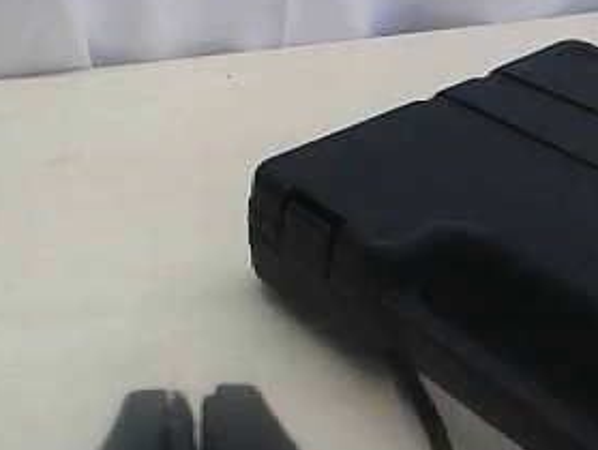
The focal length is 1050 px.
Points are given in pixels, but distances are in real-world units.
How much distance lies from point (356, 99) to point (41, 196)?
206 mm

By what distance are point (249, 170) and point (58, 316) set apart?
15.4 centimetres

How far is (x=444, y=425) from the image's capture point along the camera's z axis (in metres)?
0.405

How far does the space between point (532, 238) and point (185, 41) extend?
354 millimetres

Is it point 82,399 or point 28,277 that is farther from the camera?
point 28,277

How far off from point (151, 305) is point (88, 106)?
210 mm

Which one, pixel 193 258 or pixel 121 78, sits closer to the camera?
pixel 193 258

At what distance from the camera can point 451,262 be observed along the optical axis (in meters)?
0.398

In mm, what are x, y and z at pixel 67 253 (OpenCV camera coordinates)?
(-111, 14, 498)

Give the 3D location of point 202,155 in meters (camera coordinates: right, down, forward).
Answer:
(-0.054, -0.039, 0.584)

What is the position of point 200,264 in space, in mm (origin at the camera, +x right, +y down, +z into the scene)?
(-46, 19, 493)

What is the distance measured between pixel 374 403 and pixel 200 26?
352mm

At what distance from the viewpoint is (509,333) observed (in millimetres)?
376

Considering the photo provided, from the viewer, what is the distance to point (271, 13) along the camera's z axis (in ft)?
2.281

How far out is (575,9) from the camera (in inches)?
29.70

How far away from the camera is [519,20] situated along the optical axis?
748 millimetres

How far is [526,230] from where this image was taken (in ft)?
1.334

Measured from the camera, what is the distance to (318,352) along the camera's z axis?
0.439 meters

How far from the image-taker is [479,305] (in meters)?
0.387

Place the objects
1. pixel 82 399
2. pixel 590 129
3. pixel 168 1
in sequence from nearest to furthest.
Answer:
1. pixel 82 399
2. pixel 590 129
3. pixel 168 1

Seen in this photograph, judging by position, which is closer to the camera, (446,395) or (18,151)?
(446,395)

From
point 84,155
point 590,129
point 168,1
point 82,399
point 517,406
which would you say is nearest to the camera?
point 517,406

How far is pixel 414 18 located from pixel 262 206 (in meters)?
0.334
